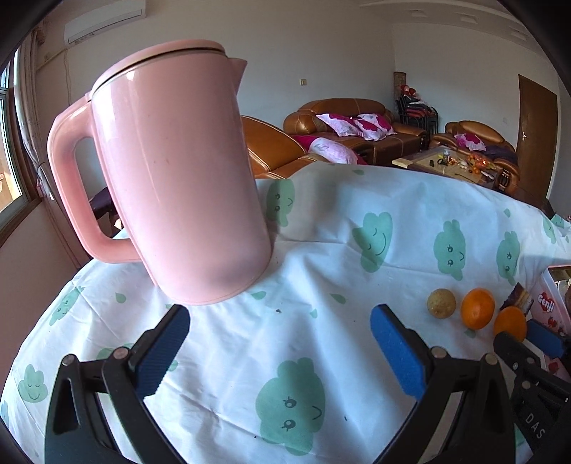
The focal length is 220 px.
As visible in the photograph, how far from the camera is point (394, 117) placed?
2.903 m

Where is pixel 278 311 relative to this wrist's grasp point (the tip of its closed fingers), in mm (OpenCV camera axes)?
(0, 19, 39)

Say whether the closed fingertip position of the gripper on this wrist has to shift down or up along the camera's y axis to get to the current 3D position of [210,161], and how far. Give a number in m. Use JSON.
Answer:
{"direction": "up", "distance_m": 0.095}

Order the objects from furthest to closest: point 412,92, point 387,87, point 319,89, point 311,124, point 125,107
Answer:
point 387,87
point 412,92
point 319,89
point 311,124
point 125,107

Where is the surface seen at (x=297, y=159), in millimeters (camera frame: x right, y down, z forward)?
(90, -413, 1001)

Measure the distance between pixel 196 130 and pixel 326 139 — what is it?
4.111ft

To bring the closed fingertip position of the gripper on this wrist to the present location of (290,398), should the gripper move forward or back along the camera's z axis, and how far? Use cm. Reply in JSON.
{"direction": "back", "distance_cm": 1.9}

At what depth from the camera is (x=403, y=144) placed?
7.146ft

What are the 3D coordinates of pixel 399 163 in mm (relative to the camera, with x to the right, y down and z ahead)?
(887, -597, 1356)

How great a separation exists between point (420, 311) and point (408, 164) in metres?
1.567

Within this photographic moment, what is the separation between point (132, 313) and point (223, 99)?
0.706 ft

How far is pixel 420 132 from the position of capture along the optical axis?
8.130 ft

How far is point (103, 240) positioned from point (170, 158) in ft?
0.397

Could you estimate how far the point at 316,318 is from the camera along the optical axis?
0.157m

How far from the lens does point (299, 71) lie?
2038mm

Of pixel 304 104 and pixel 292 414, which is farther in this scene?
pixel 304 104

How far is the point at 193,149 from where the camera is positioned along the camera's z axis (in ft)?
0.436

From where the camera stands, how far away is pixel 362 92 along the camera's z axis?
2672 millimetres

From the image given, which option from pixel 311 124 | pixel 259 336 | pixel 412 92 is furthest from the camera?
pixel 412 92

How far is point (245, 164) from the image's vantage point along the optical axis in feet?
0.589

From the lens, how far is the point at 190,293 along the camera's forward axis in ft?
0.606

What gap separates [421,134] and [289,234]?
3.494 metres

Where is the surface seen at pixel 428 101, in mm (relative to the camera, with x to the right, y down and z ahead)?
(2805, -2682, 2699)

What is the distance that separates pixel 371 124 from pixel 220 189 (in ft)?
9.074

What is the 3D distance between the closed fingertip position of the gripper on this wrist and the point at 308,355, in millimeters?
48

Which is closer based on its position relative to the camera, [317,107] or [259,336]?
[259,336]

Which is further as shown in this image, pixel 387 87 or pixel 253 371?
pixel 387 87
